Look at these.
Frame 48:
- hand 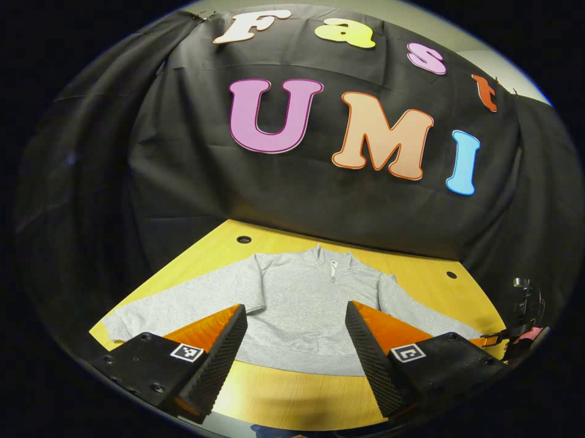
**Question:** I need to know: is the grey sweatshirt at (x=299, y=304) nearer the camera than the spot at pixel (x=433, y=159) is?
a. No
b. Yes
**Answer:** b.

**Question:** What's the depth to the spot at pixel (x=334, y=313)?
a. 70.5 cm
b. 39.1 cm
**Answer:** b.

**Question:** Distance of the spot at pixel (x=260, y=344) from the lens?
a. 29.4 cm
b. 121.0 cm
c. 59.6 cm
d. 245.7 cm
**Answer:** a.

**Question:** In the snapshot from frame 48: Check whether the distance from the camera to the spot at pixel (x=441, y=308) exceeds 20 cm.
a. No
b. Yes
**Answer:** b.

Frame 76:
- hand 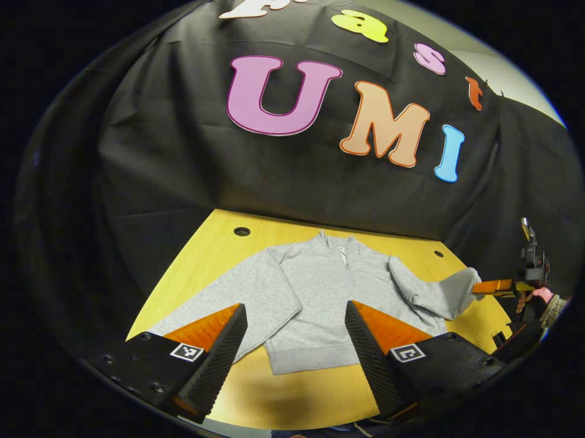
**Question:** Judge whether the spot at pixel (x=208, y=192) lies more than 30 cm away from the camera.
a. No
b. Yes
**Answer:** b.

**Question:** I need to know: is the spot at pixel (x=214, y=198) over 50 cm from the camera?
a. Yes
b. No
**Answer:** a.

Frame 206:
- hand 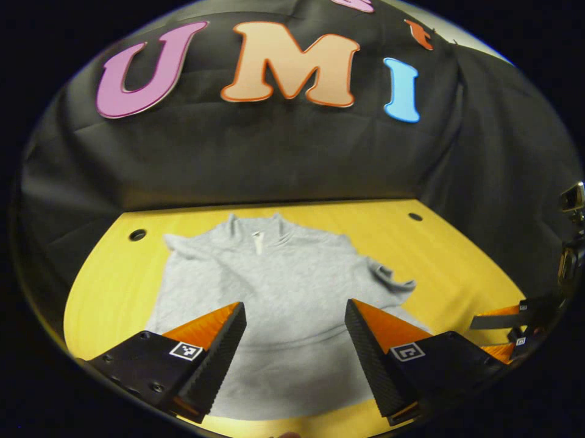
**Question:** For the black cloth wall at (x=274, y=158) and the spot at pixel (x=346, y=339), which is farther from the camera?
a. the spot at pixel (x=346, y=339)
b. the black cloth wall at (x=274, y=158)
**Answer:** b.

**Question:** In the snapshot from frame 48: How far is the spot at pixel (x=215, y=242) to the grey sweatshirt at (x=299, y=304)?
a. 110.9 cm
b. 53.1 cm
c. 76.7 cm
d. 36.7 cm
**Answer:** d.

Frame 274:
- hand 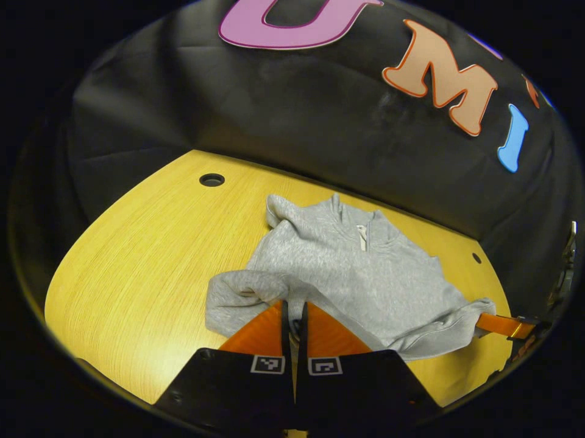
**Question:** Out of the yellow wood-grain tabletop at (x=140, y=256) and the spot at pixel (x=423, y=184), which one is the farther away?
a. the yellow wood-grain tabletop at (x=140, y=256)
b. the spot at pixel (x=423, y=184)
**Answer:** b.

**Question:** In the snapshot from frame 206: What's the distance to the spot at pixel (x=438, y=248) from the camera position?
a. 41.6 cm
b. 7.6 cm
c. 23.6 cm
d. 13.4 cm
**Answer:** a.

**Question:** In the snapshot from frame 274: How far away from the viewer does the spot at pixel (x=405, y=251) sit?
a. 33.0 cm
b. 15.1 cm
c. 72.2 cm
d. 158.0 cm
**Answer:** a.

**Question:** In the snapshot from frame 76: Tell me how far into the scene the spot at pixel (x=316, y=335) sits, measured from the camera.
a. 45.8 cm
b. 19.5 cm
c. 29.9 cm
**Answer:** c.

